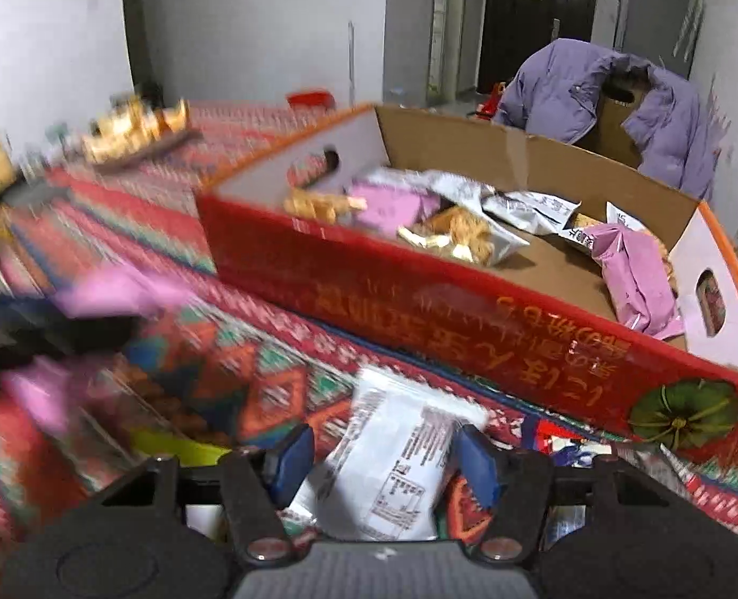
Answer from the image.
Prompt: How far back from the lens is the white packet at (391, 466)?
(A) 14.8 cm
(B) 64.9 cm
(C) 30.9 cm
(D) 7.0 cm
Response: (A) 14.8 cm

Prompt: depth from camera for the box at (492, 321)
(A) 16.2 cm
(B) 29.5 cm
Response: (A) 16.2 cm

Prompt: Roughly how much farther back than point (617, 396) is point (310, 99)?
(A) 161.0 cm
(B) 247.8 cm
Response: (B) 247.8 cm

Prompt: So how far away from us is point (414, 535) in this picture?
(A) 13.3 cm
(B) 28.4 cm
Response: (A) 13.3 cm

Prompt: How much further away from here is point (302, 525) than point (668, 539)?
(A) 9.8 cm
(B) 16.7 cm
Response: (A) 9.8 cm

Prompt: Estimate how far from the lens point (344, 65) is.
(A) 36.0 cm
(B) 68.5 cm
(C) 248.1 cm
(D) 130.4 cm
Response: (C) 248.1 cm

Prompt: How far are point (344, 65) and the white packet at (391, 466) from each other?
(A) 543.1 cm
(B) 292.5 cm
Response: (B) 292.5 cm

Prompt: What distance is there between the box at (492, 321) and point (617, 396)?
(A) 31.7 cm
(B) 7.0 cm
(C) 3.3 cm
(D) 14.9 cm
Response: (B) 7.0 cm

